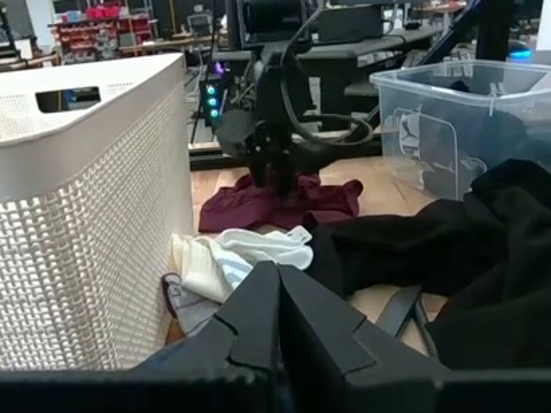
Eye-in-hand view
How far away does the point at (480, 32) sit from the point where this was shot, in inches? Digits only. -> 28.2
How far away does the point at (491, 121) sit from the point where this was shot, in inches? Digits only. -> 18.3
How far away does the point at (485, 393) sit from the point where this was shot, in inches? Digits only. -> 1.4
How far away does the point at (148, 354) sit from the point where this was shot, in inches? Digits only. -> 11.6
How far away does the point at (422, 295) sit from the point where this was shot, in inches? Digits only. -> 15.6
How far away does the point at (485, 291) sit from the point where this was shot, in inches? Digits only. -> 13.3
